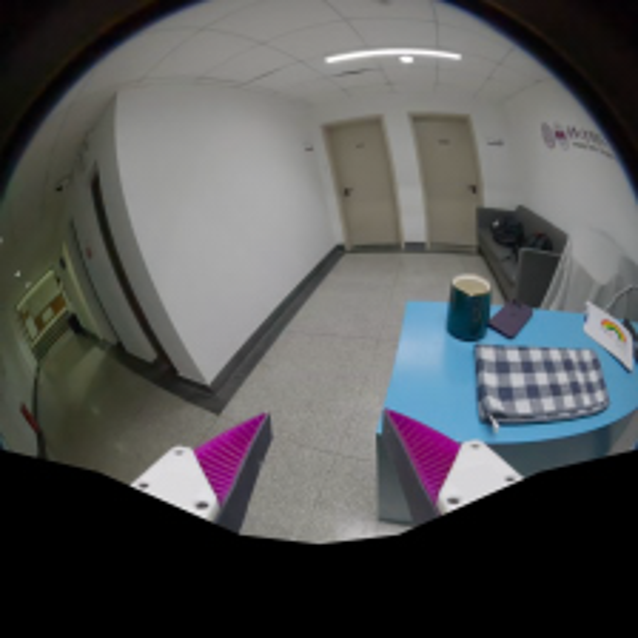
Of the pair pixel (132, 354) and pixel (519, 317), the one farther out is pixel (132, 354).
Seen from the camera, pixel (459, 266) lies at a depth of 2.79m.
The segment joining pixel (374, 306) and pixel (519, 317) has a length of 1.92m.
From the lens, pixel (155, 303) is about 1.41m away.
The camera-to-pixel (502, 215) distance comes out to 2.51m.
